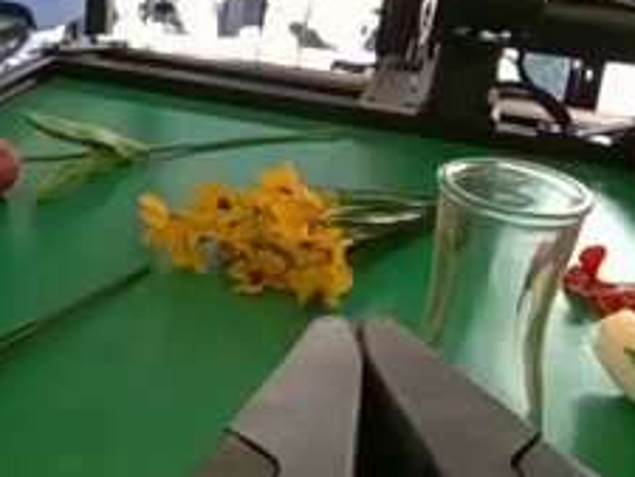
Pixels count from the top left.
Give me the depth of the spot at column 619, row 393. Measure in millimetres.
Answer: 447 mm
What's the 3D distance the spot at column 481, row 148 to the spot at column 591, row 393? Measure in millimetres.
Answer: 354 mm
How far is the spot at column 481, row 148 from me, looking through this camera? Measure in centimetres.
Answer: 76.6 cm
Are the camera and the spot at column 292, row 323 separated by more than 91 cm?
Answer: no
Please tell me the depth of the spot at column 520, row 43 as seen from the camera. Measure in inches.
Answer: 28.8 in
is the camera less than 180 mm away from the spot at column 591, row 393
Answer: no
